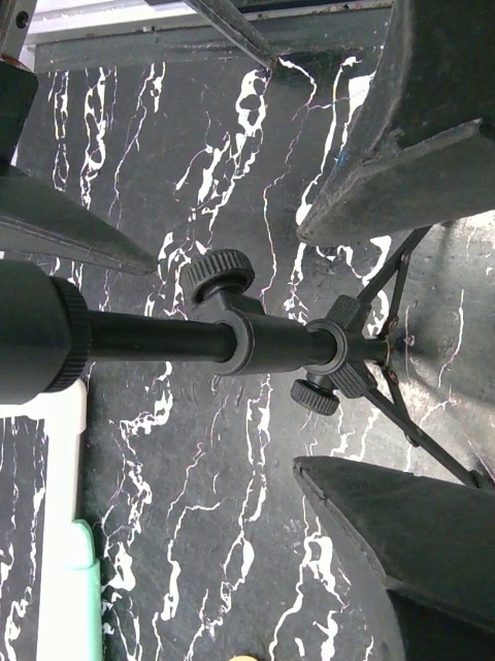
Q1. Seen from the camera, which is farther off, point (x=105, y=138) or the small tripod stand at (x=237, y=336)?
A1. point (x=105, y=138)

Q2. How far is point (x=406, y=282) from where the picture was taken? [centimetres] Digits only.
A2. 25.5

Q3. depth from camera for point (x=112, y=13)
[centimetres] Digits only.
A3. 38.6

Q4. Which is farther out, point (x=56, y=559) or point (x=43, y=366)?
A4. point (x=56, y=559)

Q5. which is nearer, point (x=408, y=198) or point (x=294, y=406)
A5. point (x=408, y=198)

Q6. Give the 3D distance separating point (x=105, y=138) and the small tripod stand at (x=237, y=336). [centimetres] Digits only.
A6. 31.7

